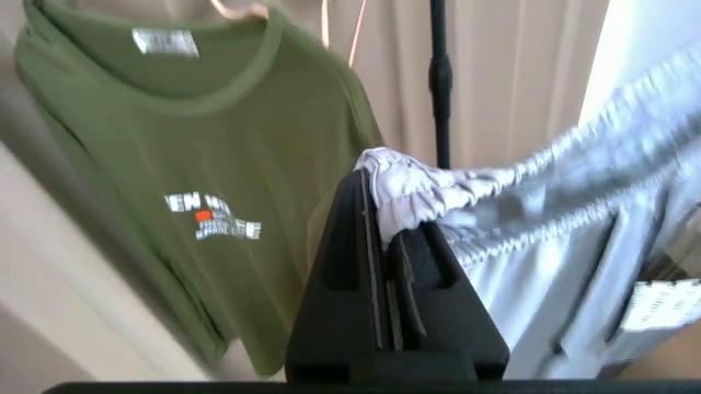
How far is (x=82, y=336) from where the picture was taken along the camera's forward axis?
0.605m

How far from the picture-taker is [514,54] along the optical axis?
32.43 inches

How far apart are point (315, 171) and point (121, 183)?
0.294 meters

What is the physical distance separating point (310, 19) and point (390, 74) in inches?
6.82

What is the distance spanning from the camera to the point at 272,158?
0.963 ft

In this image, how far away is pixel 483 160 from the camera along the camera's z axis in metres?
0.908

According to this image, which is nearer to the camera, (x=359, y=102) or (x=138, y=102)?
(x=359, y=102)

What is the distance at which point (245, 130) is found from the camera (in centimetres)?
28.9

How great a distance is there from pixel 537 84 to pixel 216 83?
0.903 m

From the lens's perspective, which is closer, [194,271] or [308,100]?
[308,100]

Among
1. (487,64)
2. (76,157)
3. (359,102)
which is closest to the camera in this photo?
(359,102)

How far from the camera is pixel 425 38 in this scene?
0.665 metres

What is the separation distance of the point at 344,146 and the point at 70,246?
0.399 meters

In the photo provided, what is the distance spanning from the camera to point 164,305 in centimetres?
56.3

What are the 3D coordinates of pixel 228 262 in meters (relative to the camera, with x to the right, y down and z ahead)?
(-0.140, 0.086, 0.447)

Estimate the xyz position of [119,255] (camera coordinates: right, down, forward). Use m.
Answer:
(-0.308, 0.088, 0.502)

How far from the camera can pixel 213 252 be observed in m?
0.443

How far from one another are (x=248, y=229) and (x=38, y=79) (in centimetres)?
26.4

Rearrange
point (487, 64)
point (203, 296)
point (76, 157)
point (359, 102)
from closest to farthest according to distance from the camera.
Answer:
point (359, 102)
point (76, 157)
point (203, 296)
point (487, 64)

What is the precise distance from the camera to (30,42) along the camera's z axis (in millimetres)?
335

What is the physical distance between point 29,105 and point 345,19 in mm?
448

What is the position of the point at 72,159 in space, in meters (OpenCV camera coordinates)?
(-0.332, -0.041, 0.447)

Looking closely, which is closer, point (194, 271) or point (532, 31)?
point (194, 271)
